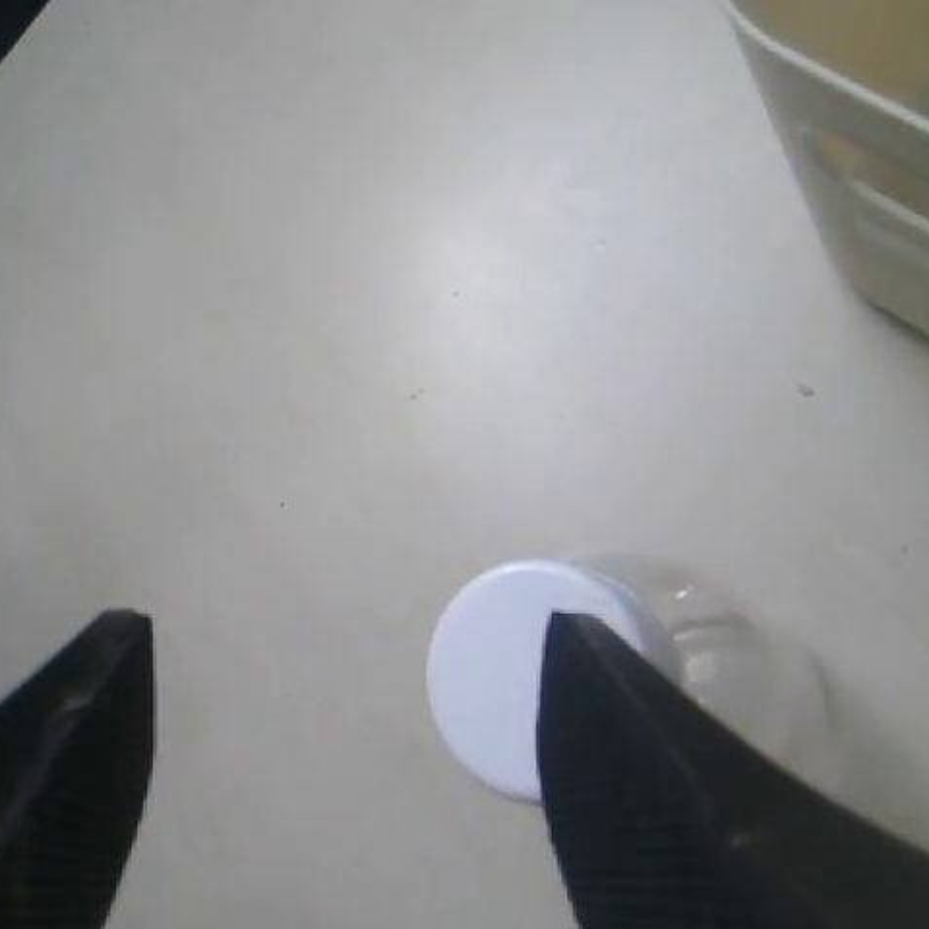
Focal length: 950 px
Operator: cap visible?
Robot: Yes.
